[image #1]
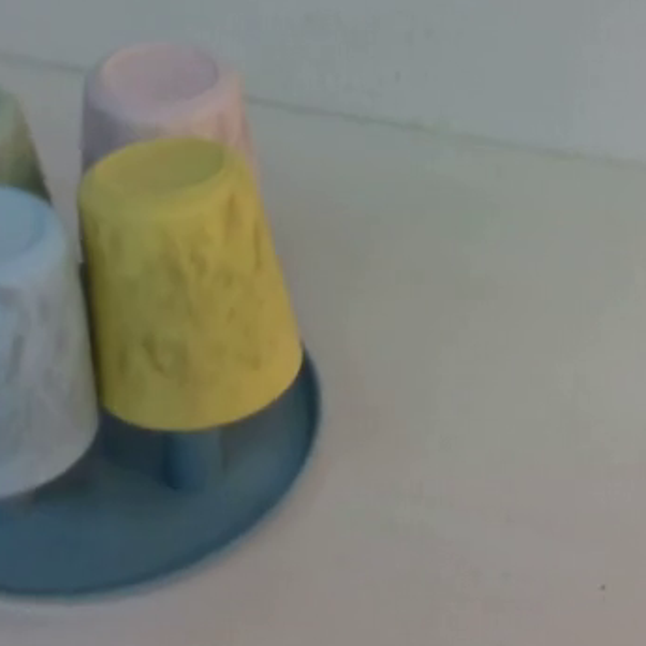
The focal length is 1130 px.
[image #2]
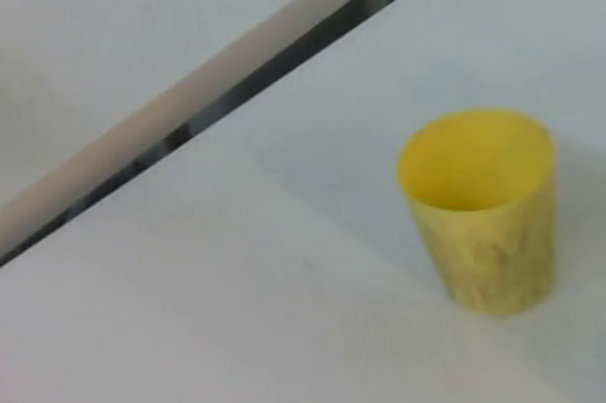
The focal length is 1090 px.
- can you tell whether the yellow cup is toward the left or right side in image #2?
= right
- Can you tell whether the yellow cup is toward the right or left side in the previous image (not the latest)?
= left
